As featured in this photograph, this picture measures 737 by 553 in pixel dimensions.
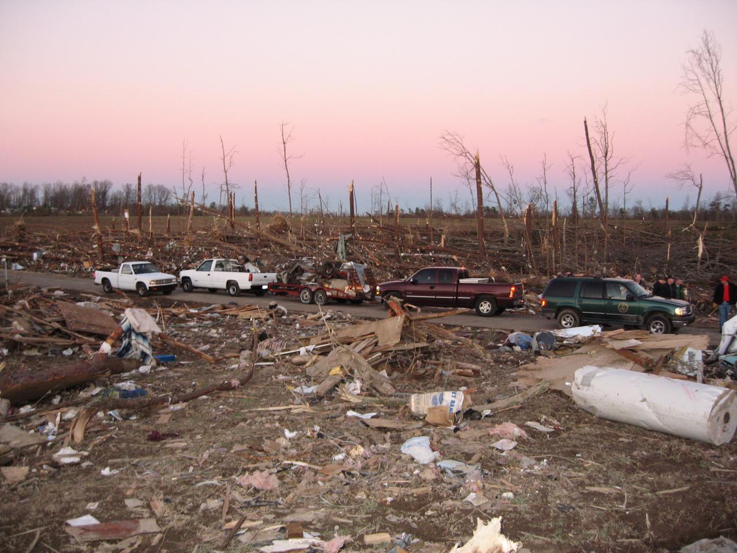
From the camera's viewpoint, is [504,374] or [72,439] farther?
[504,374]

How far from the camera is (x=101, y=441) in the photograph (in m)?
6.91

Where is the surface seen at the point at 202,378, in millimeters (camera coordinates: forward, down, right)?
(10312, 1897, -3083)

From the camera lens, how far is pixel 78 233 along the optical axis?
4153 centimetres

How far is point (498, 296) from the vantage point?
728 inches

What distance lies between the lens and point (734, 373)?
9820mm

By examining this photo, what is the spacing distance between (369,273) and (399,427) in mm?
15480

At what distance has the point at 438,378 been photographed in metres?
10.0

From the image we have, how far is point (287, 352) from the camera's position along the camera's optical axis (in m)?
11.6

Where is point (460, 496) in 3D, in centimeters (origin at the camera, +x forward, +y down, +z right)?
(531, 210, 88)

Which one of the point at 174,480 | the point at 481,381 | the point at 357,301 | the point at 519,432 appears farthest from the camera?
the point at 357,301

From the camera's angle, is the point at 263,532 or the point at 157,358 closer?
the point at 263,532

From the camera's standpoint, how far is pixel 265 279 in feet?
79.4

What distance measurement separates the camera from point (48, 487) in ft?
18.6

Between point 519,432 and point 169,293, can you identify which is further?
point 169,293

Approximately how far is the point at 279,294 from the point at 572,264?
1483cm

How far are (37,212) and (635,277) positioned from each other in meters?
74.7

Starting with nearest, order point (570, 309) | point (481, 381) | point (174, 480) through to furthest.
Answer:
1. point (174, 480)
2. point (481, 381)
3. point (570, 309)

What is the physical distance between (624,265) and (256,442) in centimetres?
2764

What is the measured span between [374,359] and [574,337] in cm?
492

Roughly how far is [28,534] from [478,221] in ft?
89.0

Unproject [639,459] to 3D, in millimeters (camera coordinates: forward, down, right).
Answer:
(6246, 2055, 3052)

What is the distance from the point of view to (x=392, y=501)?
5.25m
